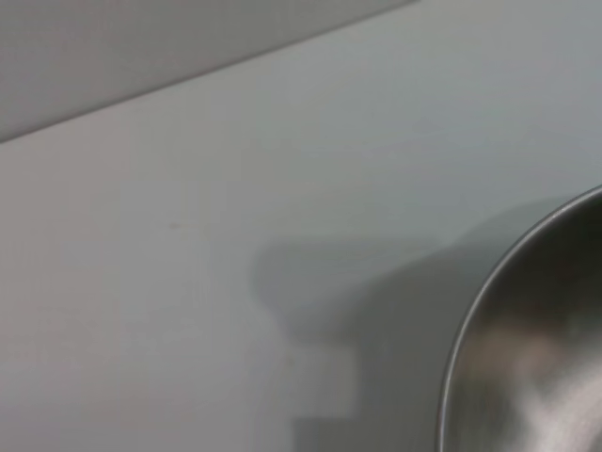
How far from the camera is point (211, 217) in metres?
0.345

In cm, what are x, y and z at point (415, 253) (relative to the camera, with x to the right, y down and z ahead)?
(6.7, 1.4, 32.1)

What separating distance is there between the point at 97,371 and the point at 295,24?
25.4cm

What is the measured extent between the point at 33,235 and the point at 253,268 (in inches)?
5.43

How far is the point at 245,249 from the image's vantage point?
33.3cm

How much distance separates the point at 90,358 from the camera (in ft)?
1.026

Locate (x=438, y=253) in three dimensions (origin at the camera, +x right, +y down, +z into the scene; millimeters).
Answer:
(80, 14, 319)

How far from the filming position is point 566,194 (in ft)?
1.078

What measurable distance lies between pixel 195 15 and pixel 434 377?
25.1 centimetres

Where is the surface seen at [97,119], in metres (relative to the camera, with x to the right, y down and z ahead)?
(-0.132, -0.073, 0.387)

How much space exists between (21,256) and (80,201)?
4.7 cm

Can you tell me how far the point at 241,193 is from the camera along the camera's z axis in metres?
0.350

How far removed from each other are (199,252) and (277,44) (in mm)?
164

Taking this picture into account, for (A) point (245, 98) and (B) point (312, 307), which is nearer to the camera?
(B) point (312, 307)

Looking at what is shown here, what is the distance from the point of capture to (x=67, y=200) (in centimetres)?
36.0

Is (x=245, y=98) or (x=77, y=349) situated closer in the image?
(x=77, y=349)

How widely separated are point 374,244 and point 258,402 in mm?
108

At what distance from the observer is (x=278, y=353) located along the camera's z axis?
0.304m

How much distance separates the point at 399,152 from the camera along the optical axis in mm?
352

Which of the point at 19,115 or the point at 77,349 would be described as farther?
the point at 19,115

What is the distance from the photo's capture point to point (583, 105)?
35.5 cm
